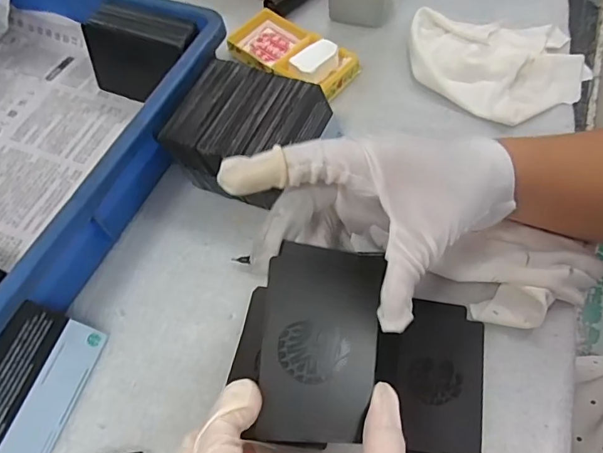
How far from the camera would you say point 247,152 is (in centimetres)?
33.7

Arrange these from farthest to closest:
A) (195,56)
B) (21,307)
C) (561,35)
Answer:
(561,35), (195,56), (21,307)

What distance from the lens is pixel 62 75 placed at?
0.450 metres

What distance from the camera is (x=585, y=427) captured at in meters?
0.384

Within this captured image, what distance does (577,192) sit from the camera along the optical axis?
28.5 centimetres

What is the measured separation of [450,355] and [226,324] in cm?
14.8

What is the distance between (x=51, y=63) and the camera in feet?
1.527

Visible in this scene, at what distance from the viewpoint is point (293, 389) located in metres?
0.216

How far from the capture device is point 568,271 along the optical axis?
0.291m

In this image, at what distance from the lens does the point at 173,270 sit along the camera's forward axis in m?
0.342

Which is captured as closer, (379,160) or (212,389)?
(379,160)

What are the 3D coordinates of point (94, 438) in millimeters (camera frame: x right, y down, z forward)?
(-123, 128, 287)

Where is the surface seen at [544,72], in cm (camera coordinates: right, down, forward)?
(20.8, -13.0, 39.7)

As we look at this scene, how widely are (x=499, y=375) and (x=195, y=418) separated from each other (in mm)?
190

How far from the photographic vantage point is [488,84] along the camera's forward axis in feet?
1.314

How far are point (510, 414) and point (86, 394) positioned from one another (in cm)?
26.2

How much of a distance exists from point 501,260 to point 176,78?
262 millimetres

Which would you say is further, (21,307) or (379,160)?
(21,307)

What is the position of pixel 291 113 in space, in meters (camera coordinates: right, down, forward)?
(-0.005, -0.078, 0.345)

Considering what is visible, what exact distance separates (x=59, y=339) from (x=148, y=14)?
0.833 ft

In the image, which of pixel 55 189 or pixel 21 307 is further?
pixel 55 189

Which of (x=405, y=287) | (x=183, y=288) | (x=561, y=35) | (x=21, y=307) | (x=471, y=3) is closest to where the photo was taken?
(x=405, y=287)

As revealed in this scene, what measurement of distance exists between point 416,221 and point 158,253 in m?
0.201
